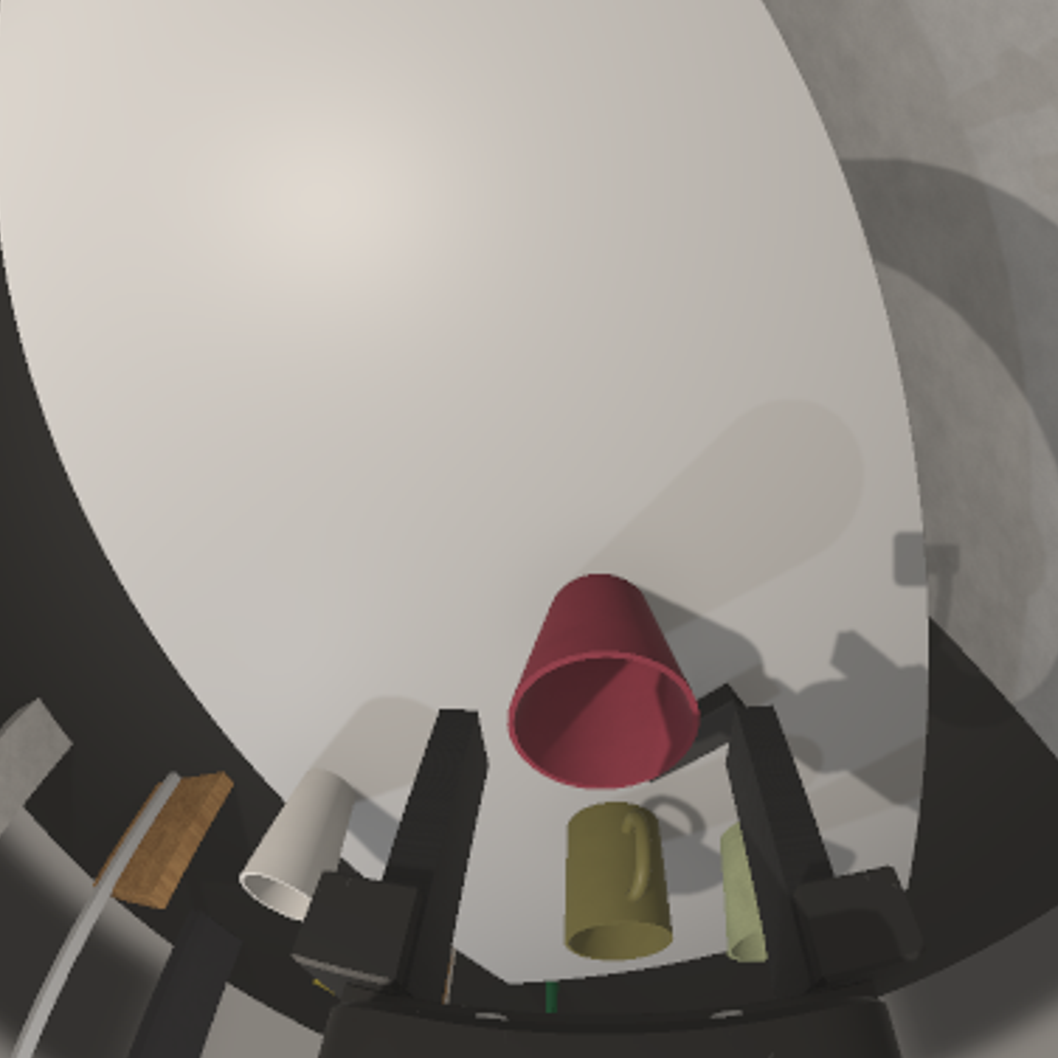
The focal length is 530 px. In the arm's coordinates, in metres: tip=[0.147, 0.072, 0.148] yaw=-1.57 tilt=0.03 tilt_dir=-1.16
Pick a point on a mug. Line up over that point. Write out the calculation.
Mug: pixel (609, 882)
Spot straight below the gripper: (597, 525)
Offset right in the image: about 0.004 m
Offset up in the image: about -0.228 m
Image right, in the arm's axes = (cos(yaw), sin(yaw)) = (cos(-1.57), sin(-1.57)) = (0.001, -1.000)
Image up, in the arm's axes = (-sin(yaw), cos(yaw)) = (1.000, 0.001)
Move = offset right * image right + offset up * image up = 0.004 * (0.001, -1.000) + (-0.228) * (1.000, 0.001) = (-0.228, -0.004) m
Target = tip + move = (0.147, 0.072) + (-0.228, -0.004) = (-0.081, 0.068) m
Distance to move = sqrt((-0.228)^2 + (-0.004)^2) = 0.228 m
Lined up before the move (within 0.02 m)? 0.228 >= 0.02, so no
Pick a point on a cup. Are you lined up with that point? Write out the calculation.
Cup: pixel (600, 699)
Spot straight below the gripper: (597, 525)
Offset right in the image: about 0.000 m
Offset up in the image: about -0.089 m
Image right, in the arm's axes = (cos(yaw), sin(yaw)) = (cos(-1.57), sin(-1.57)) = (0.001, -1.000)
Image up, in the arm's axes = (-sin(yaw), cos(yaw)) = (1.000, 0.001)
Move = offset right * image right + offset up * image up = 0.000 * (0.001, -1.000) + (-0.089) * (1.000, 0.001) = (-0.089, 0.000) m
Target = tip + move = (0.147, 0.072) + (-0.089, 0.000) = (0.058, 0.072) m
Distance to move = sqrt((-0.089)^2 + 0.000^2) = 0.089 m
Lined up (within 0.02 m)? 0.089 >= 0.02, so no
